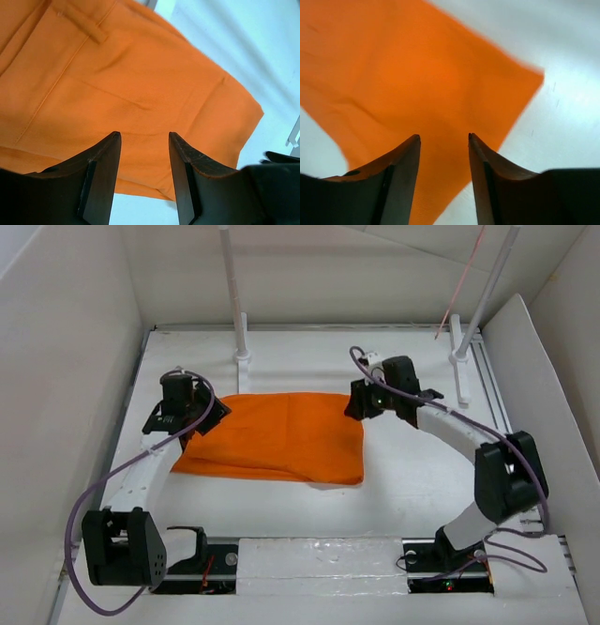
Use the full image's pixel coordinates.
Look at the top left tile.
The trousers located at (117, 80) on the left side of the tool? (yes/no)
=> yes
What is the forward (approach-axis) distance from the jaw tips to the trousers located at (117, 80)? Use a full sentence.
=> For the fingertips to be even with the trousers located at (117, 80), the arm must advance 9.4 centimeters.
